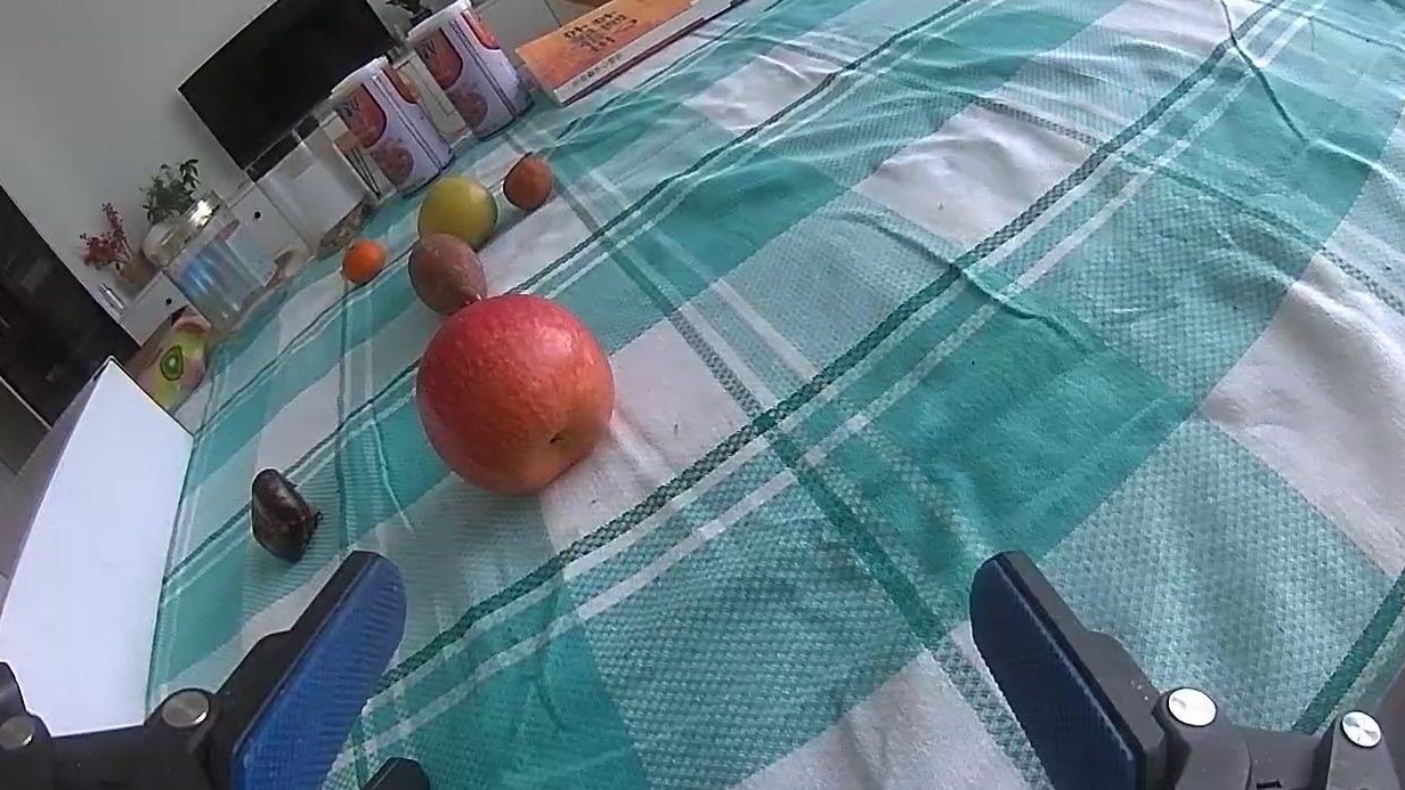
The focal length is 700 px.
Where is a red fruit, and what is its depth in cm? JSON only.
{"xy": [517, 390], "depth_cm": 21.1}
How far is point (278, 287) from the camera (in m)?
0.590
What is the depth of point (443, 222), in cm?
40.3
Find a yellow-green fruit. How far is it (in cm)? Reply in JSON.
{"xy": [460, 210], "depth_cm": 40.2}
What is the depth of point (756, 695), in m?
0.159
